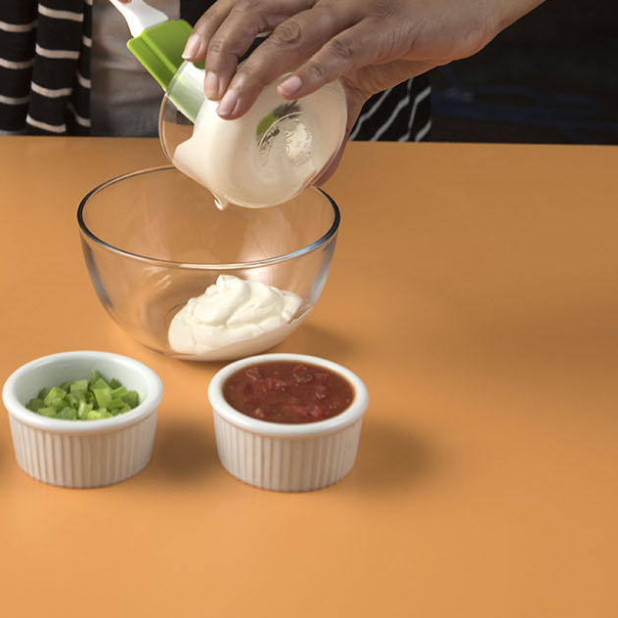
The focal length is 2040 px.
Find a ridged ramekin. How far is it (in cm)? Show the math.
Location: (82, 437)
Edges: (10, 422), (156, 421)
Size in pixels = sqrt((156 - 10)**2 + (422 - 421)**2) = 146 px
Real size ~ 8.1 cm
Distance from the camera = focal length * real size / size in pixels = 2040 * 8.1 / 146 = 113.2 cm
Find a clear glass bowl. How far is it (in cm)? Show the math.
Location: (195, 250)
Edges: (82, 247), (331, 261)
Size in pixels = sqrt((331 - 82)**2 + (261 - 247)**2) = 249 px
Real size ~ 16.2 cm
Distance from the camera = focal length * real size / size in pixels = 2040 * 16.2 / 249 = 132.7 cm
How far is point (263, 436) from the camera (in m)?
1.119
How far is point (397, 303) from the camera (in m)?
1.318
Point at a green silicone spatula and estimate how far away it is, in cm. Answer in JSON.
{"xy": [137, 12], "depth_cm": 121.8}
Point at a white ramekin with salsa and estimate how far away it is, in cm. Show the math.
Location: (287, 419)
Edges: (213, 412), (360, 429)
Size in pixels = sqrt((360 - 213)**2 + (429 - 412)**2) = 148 px
Real size ~ 8.2 cm
Distance from the camera = focal length * real size / size in pixels = 2040 * 8.2 / 148 = 113.0 cm
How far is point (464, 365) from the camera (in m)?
1.251
